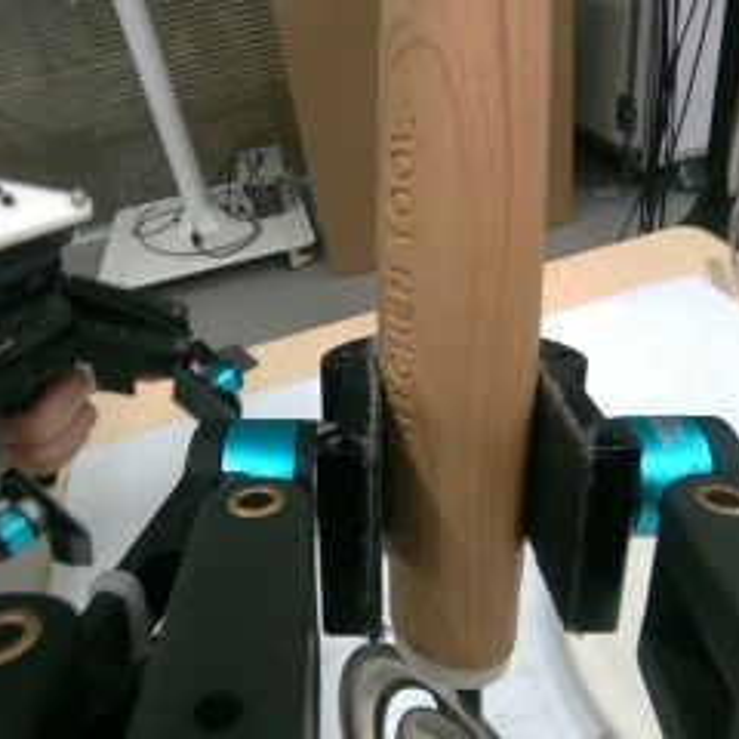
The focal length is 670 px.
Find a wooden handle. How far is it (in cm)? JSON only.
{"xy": [463, 47], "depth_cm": 7.7}
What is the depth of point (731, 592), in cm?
5.5
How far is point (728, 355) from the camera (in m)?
0.458
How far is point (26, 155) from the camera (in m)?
2.288
